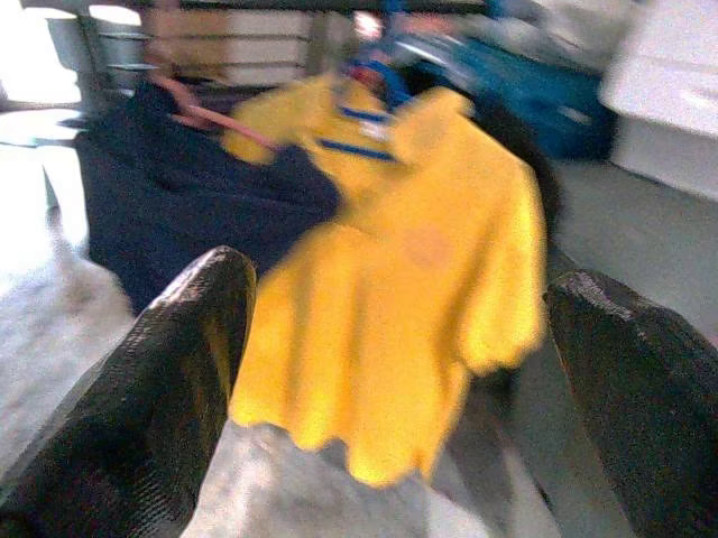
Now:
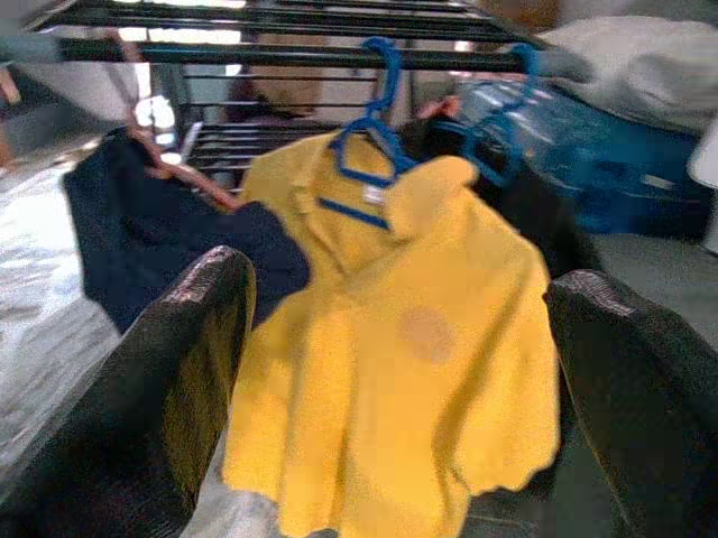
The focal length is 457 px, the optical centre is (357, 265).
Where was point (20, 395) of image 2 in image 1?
out of view
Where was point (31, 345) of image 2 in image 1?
out of view
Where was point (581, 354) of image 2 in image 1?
on the gripper
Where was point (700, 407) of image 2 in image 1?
on the gripper
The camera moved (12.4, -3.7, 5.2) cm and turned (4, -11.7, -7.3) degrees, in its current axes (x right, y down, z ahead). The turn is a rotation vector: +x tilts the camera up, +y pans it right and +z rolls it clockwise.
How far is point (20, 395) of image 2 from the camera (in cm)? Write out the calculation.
In image 1: out of view, so can't triangulate
Depth ≈ 105.0 cm
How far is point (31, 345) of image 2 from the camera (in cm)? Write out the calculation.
In image 1: out of view, so can't triangulate
Depth ≈ 118.3 cm
